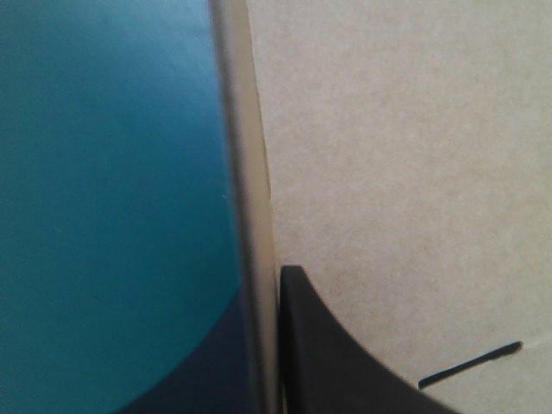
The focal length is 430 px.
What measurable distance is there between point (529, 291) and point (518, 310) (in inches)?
0.52

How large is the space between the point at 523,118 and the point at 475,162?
36mm

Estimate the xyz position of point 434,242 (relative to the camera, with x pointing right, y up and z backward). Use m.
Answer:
(0.101, -0.036, -0.268)

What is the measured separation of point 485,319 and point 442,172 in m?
0.10

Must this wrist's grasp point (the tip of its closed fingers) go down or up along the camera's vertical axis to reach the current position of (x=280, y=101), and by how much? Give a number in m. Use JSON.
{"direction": "up", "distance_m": 0.086}

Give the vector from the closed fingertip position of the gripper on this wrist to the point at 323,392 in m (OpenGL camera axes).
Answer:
(0.006, 0.001, 0.057)

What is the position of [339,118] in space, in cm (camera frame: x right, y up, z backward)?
(4.2, 4.2, -27.0)

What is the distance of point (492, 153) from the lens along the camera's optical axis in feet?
0.85

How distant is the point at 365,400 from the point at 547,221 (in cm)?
24.9

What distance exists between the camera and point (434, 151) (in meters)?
0.26

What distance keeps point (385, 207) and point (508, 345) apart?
0.372 feet

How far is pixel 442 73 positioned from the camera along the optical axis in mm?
259

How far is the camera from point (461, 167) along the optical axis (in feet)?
0.86

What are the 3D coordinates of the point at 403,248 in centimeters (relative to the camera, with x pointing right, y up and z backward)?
(8.3, -4.0, -27.2)

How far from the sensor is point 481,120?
0.26m

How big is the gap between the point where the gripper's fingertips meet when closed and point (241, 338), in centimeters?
4.0

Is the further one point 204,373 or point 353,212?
point 353,212

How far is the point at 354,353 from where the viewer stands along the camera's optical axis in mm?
75

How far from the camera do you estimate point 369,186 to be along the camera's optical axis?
0.27 metres

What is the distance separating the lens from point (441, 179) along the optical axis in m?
0.26

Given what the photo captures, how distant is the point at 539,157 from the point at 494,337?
11.4 cm

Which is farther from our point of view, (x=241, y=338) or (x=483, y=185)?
(x=483, y=185)

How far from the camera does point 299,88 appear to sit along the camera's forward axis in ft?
0.89

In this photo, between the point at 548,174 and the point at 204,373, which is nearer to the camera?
the point at 204,373

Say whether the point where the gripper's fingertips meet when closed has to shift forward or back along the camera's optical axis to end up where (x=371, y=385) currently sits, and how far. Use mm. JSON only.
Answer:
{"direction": "back", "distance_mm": 55}
